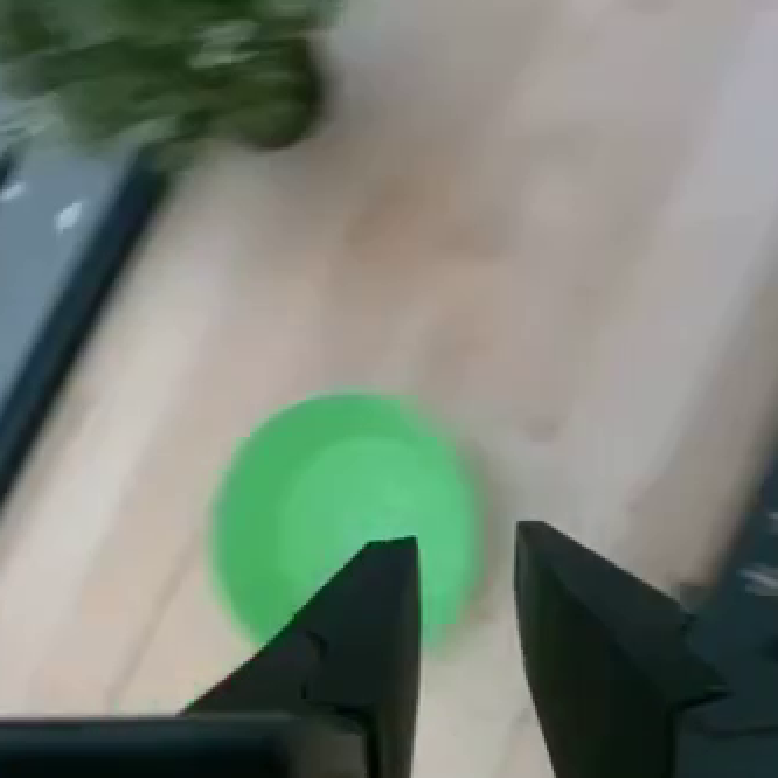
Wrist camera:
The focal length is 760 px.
[request] How far is the plain bright green plastic bowl seen at <346, 477> beyond where the jaws currently end, along the gripper axis?
[reply] About 0.244m.
[request] Find: distance between gripper tips and the potted plant.
[reply] About 0.233m.
[request] sideways offset the plain bright green plastic bowl seen at <346, 477> vs gripper
[reply] 0.031m to the left.
